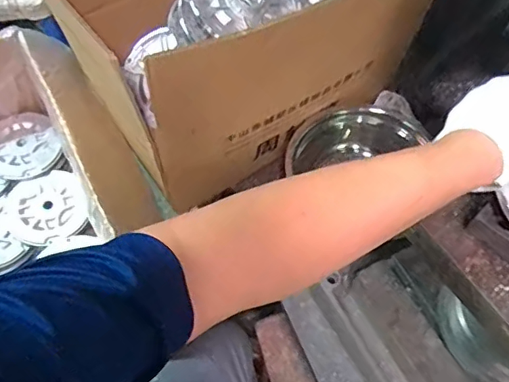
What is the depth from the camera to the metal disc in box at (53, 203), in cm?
85.8
